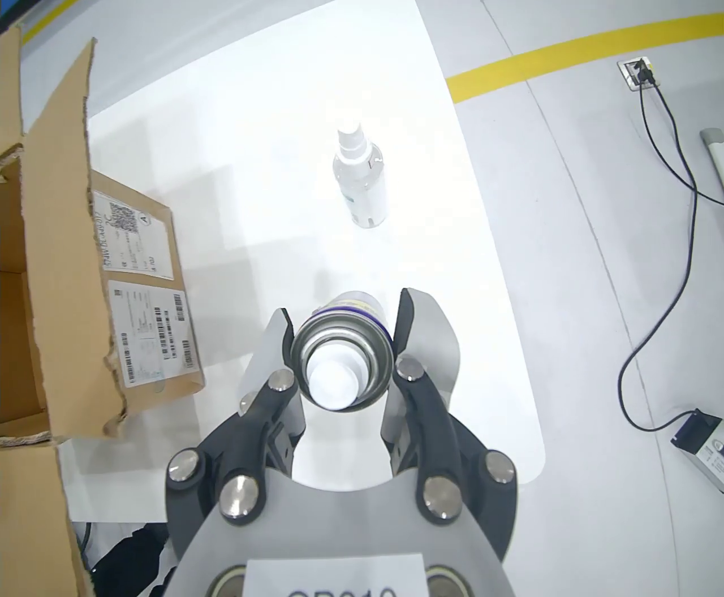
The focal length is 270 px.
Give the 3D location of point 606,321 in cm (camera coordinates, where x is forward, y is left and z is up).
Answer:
(75.1, -72.3, -7.6)

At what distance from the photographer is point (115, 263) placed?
25.1 cm

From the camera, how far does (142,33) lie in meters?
1.120

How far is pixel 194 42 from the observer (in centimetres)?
106.5

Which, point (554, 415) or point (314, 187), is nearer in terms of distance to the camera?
point (314, 187)

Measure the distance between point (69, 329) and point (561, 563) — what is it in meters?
1.275

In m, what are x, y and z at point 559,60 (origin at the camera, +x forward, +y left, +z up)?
(0.816, -0.675, 0.782)

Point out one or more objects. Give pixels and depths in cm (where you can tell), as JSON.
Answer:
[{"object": "metal can", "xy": [345, 362], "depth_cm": 8.9}, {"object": "black cable", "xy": [694, 191]}]

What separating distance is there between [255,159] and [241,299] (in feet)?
0.554

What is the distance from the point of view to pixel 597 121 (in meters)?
0.789

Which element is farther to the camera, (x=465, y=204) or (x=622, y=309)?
(x=622, y=309)

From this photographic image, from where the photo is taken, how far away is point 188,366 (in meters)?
0.309

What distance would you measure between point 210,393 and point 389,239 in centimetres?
27.4

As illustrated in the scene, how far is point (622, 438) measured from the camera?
721mm

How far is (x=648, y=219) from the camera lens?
2.464ft

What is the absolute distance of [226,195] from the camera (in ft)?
1.075

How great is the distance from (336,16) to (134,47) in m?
1.507

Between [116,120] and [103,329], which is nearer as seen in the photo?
[103,329]
